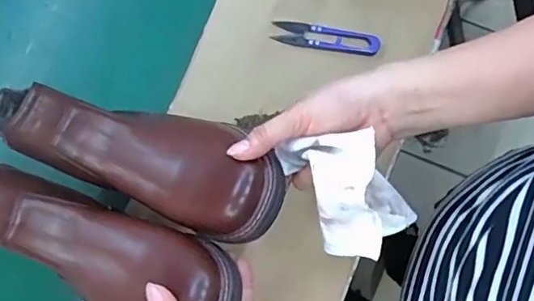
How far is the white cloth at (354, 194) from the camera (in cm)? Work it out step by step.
Endpoints: (312, 136), (376, 260)
True size ≈ 10.1 cm
Size in pixels = √((376 - 312)² + (260 - 136)²) = 140 px
Focal length ≈ 530 px
Depth = focal length · true size / size in pixels = 530 · 10.1 / 140 = 38.2 cm
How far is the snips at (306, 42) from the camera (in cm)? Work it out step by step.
Endpoints: (269, 36), (378, 52)
True size ≈ 12.2 cm
Size in pixels = √((378 - 269)² + (52 - 36)²) = 110 px
Depth = focal length · true size / size in pixels = 530 · 12.2 / 110 = 58.8 cm
